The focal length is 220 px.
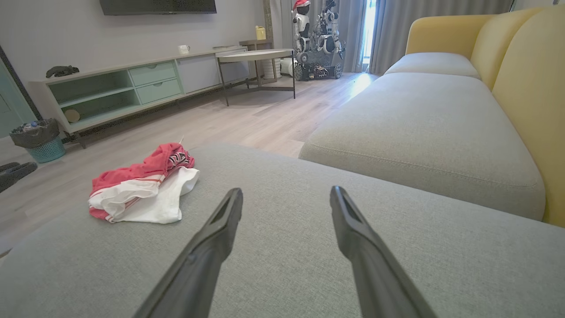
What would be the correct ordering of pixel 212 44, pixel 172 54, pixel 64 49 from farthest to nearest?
pixel 212 44 → pixel 172 54 → pixel 64 49

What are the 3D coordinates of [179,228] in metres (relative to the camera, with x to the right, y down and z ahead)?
(-0.149, 0.074, 0.313)

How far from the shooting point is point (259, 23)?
3.184 meters

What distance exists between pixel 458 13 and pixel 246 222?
3735 mm

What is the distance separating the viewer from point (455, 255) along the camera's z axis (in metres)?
0.238

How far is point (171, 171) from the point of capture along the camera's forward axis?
1.345 feet

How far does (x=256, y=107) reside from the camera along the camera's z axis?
216.6 centimetres

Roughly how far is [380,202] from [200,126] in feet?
5.823

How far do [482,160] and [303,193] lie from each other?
41.6 centimetres

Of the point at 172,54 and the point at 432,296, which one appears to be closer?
the point at 432,296

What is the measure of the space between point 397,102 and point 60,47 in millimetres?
2356

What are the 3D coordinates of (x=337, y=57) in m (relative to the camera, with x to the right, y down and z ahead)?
(0.782, -1.733, 3.105)

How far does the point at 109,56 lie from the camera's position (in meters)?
1.826

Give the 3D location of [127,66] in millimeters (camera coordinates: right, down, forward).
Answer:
(-1240, -889, 1688)

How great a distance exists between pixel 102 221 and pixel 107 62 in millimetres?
2205

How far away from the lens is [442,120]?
615 mm

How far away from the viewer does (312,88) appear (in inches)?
106.58

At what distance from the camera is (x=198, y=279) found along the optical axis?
0.064 m

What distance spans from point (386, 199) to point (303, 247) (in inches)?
6.30

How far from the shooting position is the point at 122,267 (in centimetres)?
26.9

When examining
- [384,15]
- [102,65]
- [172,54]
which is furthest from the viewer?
[384,15]

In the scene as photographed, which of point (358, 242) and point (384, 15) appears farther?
point (384, 15)

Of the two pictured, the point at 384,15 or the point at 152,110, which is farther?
the point at 384,15
